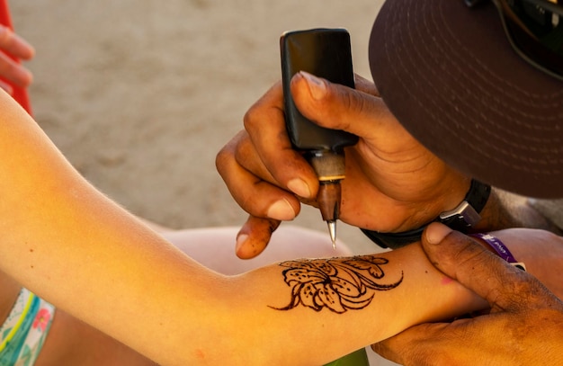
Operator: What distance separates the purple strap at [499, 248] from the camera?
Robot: 60.6cm
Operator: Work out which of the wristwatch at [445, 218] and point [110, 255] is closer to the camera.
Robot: Point [110, 255]
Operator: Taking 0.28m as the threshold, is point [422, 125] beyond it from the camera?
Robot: Yes
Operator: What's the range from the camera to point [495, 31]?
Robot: 49.4cm
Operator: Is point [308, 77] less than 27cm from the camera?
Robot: No
